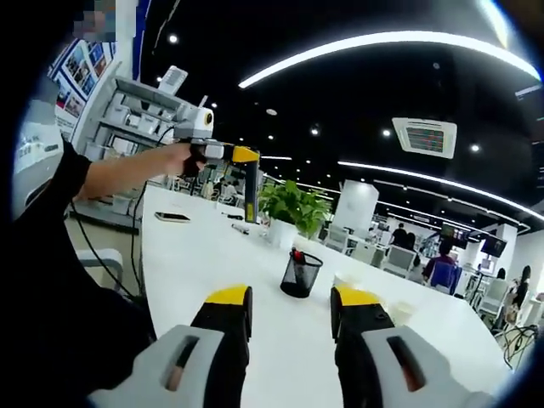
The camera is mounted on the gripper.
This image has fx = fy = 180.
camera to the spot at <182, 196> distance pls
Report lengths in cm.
123.0 cm
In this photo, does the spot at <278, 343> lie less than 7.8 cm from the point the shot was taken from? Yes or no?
no
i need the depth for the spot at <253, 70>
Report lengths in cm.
210.2 cm
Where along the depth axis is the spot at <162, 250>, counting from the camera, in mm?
321 mm
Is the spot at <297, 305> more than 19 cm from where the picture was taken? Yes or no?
yes
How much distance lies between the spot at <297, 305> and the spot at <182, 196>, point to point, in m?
1.295 m
